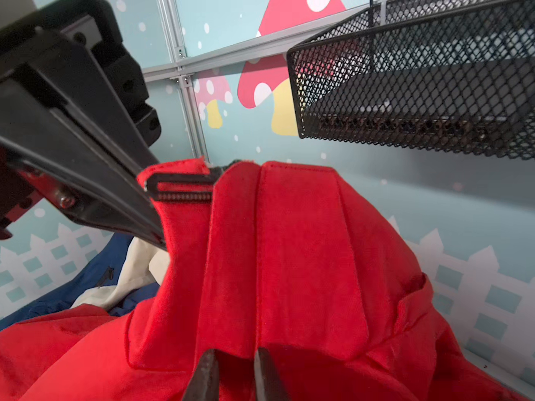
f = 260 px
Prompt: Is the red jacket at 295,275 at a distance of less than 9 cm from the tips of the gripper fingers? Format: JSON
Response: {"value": true}

